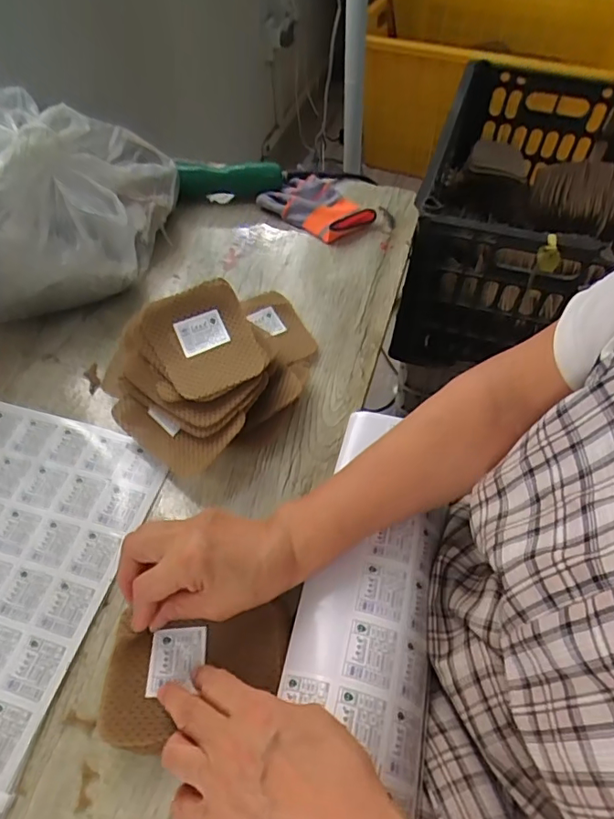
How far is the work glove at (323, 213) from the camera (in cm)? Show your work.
Edges: (256, 199), (376, 216)
True span ≈ 16.3 cm
Span in pixels = √((376 − 256)² + (216 − 199)²) = 121 px
Focal length ≈ 510 px
Distance = focal length × true span / span in pixels = 510 × 16.3 / 121 = 68.7 cm
